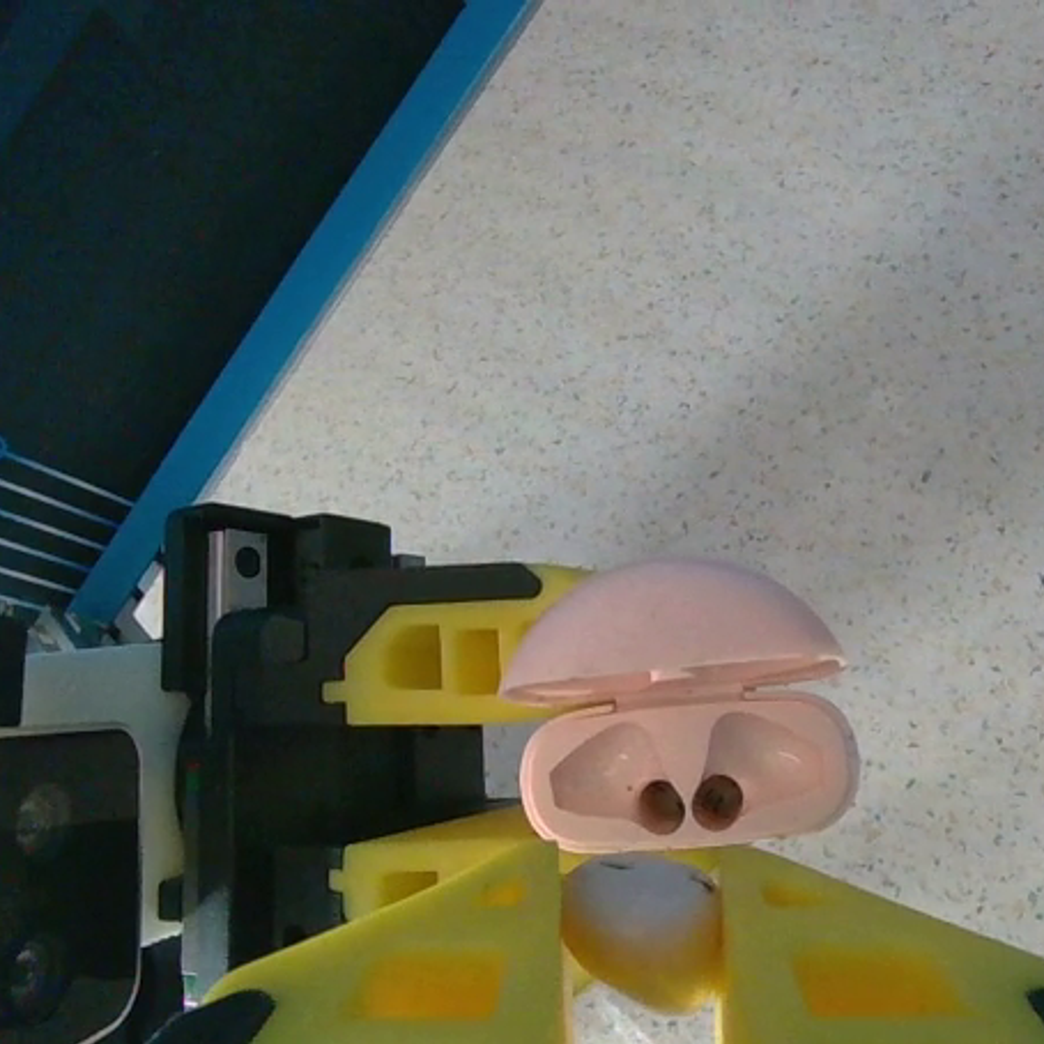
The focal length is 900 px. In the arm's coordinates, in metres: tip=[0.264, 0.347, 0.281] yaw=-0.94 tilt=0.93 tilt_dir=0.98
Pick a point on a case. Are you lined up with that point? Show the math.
Case: pixel (686, 769)
Going straight down, the gripper lands at: (644, 895)
Gap right in the image ~ -0.007 m (measured in the arm's xy plane; from this camera angle, the point appears right of the landing spot)
Gap up in the image ~ 0.018 m
Image right, in the arm's axes = (cos(yaw), sin(yaw)) = (cos(-0.94), sin(-0.94)) = (0.590, -0.808)
Image up, in the arm's axes = (-sin(yaw), cos(yaw)) = (0.808, 0.590)
Move = gap right * image right + gap up * image up = -0.007 * (0.590, -0.808) + 0.018 * (0.808, 0.590) = (0.010, 0.016) m
New position = tip + move = (0.264, 0.347) + (0.010, 0.016) = (0.274, 0.363) m
Length of the move = sqrt(0.010**2 + 0.016**2) = 0.019 m
Lined up (within 0.02 m)? 0.019 < 0.02, so yes
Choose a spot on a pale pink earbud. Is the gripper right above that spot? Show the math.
Pale pink earbud: pixel (640, 941)
Going straight down, the gripper lands at: (644, 895)
Gap right in the image ~ 0.004 m
Gap up in the image ~ -0.005 m
Image right, in the arm's axes = (cos(yaw), sin(yaw)) = (cos(-0.94), sin(-0.94)) = (0.590, -0.808)
Image up, in the arm's axes = (-sin(yaw), cos(yaw)) = (0.808, 0.590)
Move = gap right * image right + gap up * image up = 0.004 * (0.590, -0.808) + (-0.005) * (0.808, 0.590) = (-0.002, -0.006) m
New position = tip + move = (0.264, 0.347) + (-0.002, -0.006) = (0.262, 0.341) m
Length of the move = sqrt((-0.002)**2 + (-0.006)**2) = 0.006 m
Lined up (within 0.02 m)? 0.006 < 0.02, so yes
